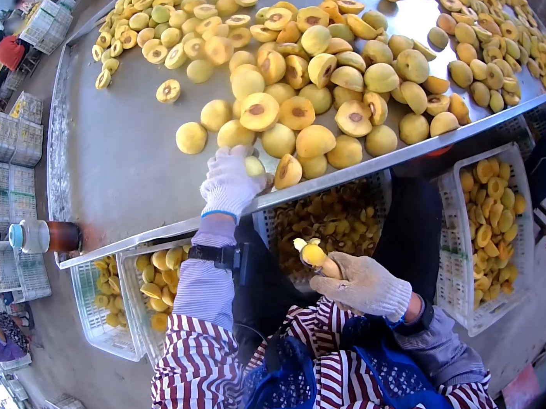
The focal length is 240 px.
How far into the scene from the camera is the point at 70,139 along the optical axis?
2.031ft

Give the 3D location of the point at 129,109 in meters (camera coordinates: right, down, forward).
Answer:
(-0.405, -0.276, 0.557)

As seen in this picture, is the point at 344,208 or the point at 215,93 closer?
the point at 215,93

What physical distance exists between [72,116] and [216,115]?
0.687m

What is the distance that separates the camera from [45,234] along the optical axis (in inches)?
16.85

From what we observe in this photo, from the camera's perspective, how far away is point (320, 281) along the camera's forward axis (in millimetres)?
280

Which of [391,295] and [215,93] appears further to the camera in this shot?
[215,93]

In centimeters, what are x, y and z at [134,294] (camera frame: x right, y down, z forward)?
(-45.2, 31.1, 66.3)

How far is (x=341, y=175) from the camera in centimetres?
38.4

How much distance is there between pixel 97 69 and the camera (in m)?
0.601

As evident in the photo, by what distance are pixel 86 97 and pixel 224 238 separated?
0.794m

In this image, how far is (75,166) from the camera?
0.586 m

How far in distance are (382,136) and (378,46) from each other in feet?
0.588

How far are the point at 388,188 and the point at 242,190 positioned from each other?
361mm

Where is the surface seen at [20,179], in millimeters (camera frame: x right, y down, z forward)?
(-1941, -174, 1054)

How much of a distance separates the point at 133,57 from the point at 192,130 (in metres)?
0.431

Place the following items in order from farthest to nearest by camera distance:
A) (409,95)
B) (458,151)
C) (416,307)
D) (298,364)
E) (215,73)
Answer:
(458,151) > (215,73) > (409,95) > (298,364) > (416,307)

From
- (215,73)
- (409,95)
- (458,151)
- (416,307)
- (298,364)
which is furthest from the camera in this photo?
(458,151)

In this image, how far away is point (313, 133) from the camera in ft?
1.298

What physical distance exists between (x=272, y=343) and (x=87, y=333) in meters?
0.934

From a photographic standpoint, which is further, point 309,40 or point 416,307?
point 309,40

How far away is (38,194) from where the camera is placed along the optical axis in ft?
3.960

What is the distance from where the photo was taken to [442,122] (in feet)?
1.116
